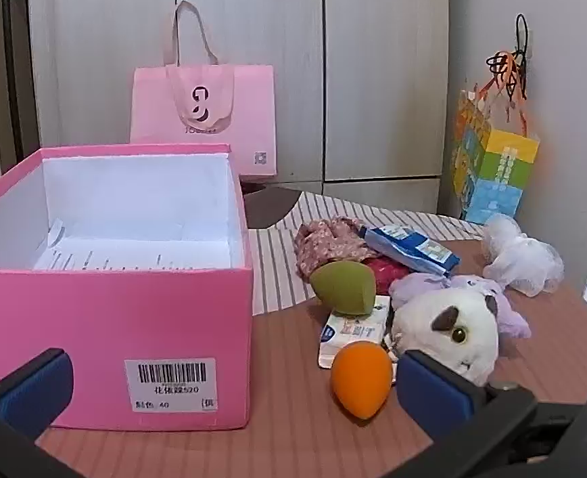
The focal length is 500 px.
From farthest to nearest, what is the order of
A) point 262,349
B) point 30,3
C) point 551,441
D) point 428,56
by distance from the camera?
point 428,56
point 30,3
point 262,349
point 551,441

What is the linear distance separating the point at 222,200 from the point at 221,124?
1.929ft

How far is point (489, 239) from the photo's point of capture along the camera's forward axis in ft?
1.62

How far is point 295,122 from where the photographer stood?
4.007 feet

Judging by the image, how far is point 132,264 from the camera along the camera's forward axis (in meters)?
0.48

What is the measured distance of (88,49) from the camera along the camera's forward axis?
3.426 feet

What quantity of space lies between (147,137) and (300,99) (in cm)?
38.9

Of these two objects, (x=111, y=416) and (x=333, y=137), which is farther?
(x=333, y=137)

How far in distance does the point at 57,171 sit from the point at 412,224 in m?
0.42

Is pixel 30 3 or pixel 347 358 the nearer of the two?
pixel 347 358

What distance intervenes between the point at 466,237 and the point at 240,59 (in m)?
0.76

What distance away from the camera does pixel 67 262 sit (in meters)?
0.47

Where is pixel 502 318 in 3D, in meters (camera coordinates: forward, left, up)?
(0.358, -0.160, -0.059)

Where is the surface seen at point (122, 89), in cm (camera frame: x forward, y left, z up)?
(109.8, 39.4, 35.1)

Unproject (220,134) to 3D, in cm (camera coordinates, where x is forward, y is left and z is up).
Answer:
(105.8, 15.4, 22.4)

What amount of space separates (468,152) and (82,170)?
0.80 metres

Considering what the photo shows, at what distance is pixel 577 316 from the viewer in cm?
42.8

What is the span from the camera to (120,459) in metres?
0.26

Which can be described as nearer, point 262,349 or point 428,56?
point 262,349

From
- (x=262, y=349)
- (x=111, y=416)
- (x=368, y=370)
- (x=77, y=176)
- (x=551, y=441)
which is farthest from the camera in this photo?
(x=77, y=176)

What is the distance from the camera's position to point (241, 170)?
3.474ft

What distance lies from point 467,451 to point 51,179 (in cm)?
50.7

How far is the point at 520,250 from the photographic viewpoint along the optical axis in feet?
1.51
